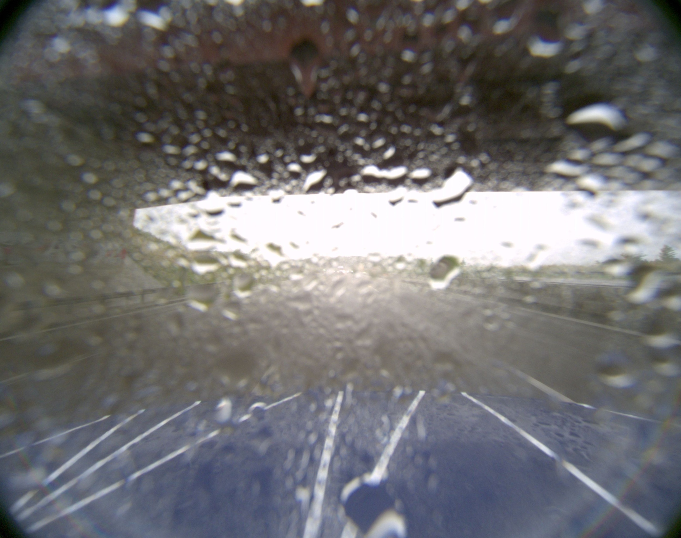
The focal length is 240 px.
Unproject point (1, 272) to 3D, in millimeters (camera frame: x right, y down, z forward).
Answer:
(-15723, 37, 11059)

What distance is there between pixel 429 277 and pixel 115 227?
910 inches

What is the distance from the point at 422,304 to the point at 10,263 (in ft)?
63.8

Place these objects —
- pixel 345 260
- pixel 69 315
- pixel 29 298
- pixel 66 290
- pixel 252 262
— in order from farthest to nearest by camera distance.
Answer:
pixel 252 262, pixel 66 290, pixel 29 298, pixel 69 315, pixel 345 260

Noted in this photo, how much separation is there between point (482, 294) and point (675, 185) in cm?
1144

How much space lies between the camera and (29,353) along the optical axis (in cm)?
545

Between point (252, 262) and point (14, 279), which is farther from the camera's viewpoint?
point (252, 262)

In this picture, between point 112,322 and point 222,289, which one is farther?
point 222,289

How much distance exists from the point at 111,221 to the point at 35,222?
3795 millimetres

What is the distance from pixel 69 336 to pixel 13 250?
954 centimetres

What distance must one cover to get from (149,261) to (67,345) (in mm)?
17262

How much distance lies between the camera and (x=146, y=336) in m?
6.57

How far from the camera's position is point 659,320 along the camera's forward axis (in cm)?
552

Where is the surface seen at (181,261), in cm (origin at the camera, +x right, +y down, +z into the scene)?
(-1609, -101, 2402)

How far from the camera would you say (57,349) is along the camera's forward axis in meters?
5.63

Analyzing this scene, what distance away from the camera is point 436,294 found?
46.0 feet

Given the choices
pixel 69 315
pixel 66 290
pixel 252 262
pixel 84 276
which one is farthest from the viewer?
pixel 252 262

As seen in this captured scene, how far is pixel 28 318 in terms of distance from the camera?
1000 cm

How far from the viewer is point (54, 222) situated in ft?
41.5

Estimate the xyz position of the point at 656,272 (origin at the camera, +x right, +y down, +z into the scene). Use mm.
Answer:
(25122, 90, 19109)

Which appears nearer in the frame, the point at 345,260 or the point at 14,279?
the point at 345,260

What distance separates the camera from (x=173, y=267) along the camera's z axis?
22.3 meters

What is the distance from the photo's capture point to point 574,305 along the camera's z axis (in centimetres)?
756
